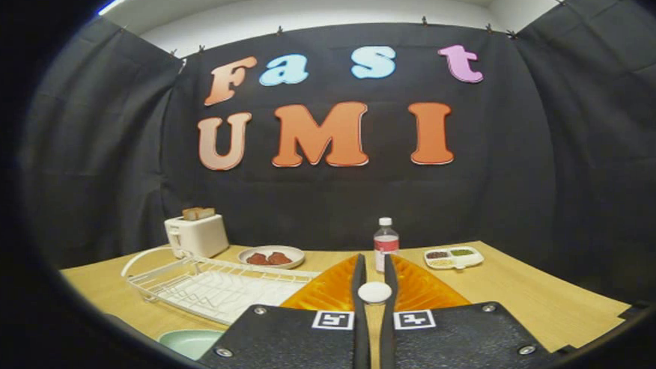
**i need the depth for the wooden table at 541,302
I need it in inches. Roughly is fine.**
The camera is 10 in from the wooden table at 541,302.

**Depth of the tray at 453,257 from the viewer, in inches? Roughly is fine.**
Close to 23 in.

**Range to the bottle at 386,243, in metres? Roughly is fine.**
0.54 m.

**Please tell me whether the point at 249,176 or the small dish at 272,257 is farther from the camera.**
Farther: the point at 249,176

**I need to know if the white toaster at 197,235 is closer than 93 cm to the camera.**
Yes

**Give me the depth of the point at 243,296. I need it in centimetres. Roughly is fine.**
The depth is 45 cm.

